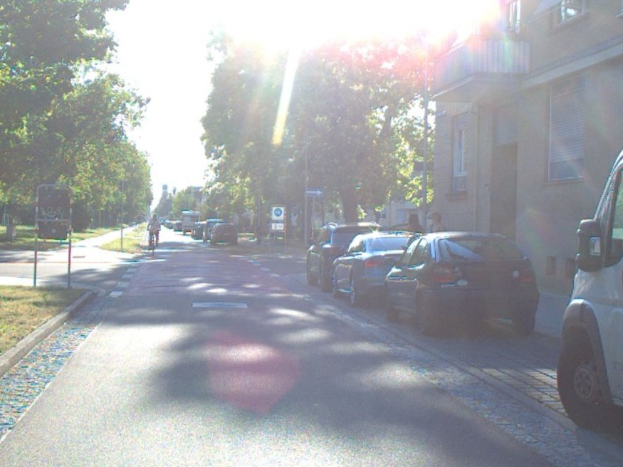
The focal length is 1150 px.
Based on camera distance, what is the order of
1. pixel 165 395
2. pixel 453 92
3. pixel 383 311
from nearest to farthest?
pixel 165 395
pixel 383 311
pixel 453 92

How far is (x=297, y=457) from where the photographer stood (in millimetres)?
7411

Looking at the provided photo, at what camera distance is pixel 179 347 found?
13.7 meters

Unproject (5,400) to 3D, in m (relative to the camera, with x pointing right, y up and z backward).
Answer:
(-2.60, -1.35, -9.71)

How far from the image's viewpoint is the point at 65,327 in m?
16.4

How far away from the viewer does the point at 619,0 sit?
22.3 metres

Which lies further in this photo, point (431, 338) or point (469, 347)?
point (431, 338)

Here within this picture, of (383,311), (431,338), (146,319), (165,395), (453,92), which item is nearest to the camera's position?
(165,395)

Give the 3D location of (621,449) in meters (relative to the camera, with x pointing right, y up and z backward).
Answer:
(2.19, -1.45, -8.19)

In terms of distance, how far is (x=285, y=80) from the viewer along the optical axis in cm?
5524

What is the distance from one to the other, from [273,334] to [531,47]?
46.5 feet

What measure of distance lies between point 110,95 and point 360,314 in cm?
3997

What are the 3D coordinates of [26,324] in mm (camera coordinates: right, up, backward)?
(-3885, -1189, -15594)

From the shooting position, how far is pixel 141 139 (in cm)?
7118

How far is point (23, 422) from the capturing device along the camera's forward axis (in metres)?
8.59

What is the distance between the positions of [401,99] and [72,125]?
59.9ft

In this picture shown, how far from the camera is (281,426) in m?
8.63

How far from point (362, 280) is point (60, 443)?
13737mm

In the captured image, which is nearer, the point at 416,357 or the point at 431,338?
the point at 416,357

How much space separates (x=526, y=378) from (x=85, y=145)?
200 ft

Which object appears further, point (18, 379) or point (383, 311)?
point (383, 311)

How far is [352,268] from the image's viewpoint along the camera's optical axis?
21260mm

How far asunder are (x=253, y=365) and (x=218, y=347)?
1832 millimetres
